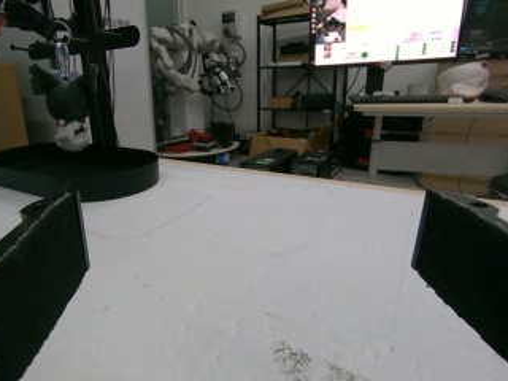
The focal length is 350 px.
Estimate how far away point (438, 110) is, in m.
1.189
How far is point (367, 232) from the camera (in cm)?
29.8
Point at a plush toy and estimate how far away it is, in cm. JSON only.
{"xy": [64, 91], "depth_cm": 49.4}
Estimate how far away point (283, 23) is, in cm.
280.6
